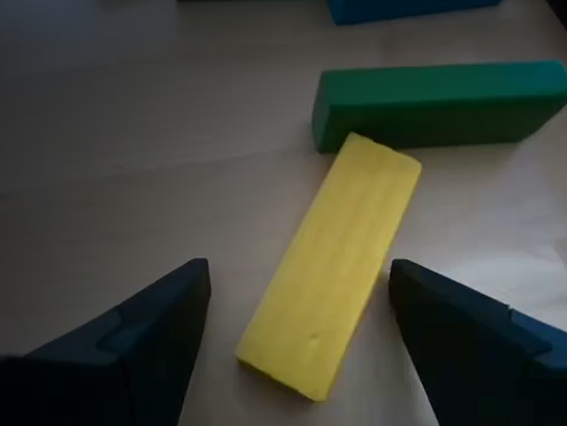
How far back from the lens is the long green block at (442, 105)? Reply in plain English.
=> Its depth is about 4.6 inches.
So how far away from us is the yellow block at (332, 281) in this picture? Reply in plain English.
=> Somewhere near 4.1 inches.
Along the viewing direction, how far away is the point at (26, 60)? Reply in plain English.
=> I'd estimate 5.5 inches.
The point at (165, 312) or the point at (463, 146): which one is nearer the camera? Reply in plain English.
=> Should be the point at (165, 312).
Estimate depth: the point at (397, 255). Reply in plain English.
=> It's roughly 4.7 inches from the lens.
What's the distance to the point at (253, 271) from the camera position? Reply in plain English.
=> Its depth is about 4.5 inches.
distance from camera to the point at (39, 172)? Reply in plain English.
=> It's 4.8 inches away.
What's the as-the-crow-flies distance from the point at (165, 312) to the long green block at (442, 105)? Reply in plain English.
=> They're about 3.8 inches apart.
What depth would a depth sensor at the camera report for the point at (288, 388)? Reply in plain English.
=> 4.1 inches from the camera.
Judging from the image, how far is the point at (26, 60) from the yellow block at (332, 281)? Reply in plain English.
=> Best guess: 5.5 inches.
